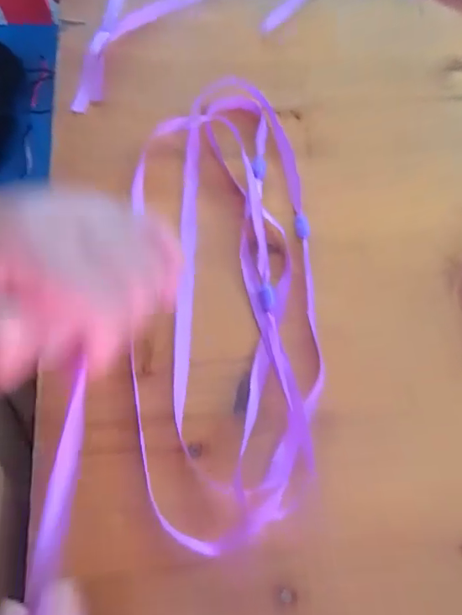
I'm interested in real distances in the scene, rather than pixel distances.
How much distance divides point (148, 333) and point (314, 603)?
165 millimetres

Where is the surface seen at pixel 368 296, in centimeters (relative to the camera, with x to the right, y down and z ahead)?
(8.6, -0.8, 29.8)

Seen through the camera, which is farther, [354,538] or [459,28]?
[459,28]

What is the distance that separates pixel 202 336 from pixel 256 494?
0.302 feet

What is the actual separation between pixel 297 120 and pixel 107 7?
174mm

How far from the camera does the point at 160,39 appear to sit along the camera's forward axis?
34.1 centimetres

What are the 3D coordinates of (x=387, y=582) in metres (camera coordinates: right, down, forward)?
(0.081, 0.141, 0.255)

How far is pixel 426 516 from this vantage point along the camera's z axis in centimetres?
26.3

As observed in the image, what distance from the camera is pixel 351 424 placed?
271 millimetres

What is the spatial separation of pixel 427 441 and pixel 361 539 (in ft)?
0.210

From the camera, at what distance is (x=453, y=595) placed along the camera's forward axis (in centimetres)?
25.5

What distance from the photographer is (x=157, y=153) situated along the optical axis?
315mm

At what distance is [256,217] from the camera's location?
29.8 centimetres

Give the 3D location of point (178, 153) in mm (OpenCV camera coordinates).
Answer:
(-36, -107, 313)

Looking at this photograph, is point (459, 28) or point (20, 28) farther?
point (20, 28)

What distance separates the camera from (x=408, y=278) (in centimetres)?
30.1

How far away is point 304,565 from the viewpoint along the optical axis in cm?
25.7

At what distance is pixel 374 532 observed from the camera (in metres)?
0.261

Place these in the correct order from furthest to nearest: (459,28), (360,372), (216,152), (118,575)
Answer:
(459,28), (216,152), (360,372), (118,575)

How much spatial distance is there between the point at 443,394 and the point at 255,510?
0.126 m

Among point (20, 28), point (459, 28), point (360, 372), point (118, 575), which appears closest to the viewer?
point (118, 575)

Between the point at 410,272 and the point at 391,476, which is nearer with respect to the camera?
the point at 391,476

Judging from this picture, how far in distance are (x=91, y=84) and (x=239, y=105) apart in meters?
0.110
